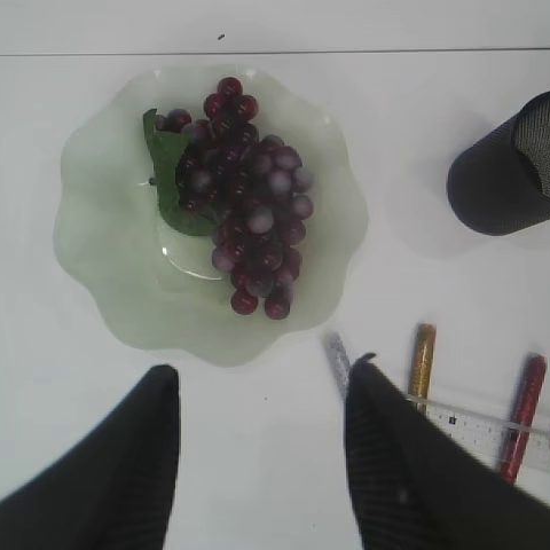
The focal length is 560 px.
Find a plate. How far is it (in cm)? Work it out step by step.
Pixel: (152, 283)
Opposite edges: (60, 199), (366, 228)
Span in pixels = sqrt((366 - 60)**2 + (228 - 199)**2) = 307 px
True span ~ 21.3 cm
Depth = focal length * true span / span in pixels = 560 * 21.3 / 307 = 38.9 cm
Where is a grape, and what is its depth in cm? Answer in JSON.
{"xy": [244, 304], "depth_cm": 37.4}
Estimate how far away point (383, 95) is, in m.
0.479
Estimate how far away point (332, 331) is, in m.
0.440
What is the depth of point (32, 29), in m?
0.460
